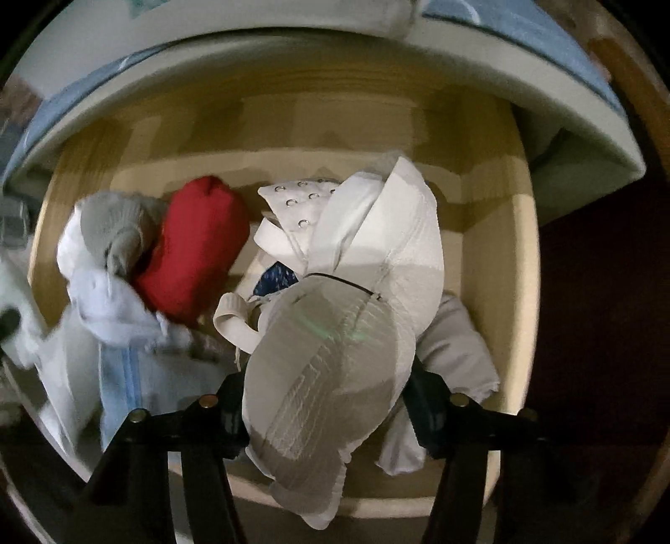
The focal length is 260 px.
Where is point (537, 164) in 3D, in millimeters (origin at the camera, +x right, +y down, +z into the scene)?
(118, -70, 104)

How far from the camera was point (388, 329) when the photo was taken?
0.085m

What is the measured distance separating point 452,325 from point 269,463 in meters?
0.101

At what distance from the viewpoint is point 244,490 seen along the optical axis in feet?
0.318

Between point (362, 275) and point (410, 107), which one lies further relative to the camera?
point (410, 107)

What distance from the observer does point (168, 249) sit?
0.412 feet

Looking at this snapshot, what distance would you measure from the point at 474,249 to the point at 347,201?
0.101 metres

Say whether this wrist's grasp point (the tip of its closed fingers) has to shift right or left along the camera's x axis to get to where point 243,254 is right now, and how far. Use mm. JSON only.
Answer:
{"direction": "left", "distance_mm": 66}

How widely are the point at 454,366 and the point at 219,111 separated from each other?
0.275 metres

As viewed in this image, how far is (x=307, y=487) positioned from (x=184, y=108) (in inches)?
12.51

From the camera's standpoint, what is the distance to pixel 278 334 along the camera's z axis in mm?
82

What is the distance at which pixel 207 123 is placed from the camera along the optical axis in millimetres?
189

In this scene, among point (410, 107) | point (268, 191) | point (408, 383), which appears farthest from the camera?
point (410, 107)

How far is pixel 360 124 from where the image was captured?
179 millimetres

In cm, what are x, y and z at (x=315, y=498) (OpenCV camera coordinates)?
(-0.6, 7.5, 6.8)

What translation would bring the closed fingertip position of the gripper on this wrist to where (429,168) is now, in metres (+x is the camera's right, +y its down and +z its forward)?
(0.071, -0.125, 0.043)

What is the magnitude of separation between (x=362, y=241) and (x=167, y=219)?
11.5 cm

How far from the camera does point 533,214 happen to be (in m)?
0.097

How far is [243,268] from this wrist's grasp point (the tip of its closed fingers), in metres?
0.092

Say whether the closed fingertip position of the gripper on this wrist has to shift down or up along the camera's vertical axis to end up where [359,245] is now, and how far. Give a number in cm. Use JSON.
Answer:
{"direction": "up", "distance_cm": 5.1}

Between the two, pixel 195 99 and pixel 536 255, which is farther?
pixel 195 99

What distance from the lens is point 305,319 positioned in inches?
3.28

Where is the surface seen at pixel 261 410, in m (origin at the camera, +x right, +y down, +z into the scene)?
(-0.022, 0.038, 0.070)

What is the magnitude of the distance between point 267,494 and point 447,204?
0.215m

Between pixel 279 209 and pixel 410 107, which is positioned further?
pixel 410 107

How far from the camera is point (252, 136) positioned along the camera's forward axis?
0.603 feet

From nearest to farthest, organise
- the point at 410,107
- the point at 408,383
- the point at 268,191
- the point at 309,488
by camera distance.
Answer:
1. the point at 309,488
2. the point at 408,383
3. the point at 268,191
4. the point at 410,107
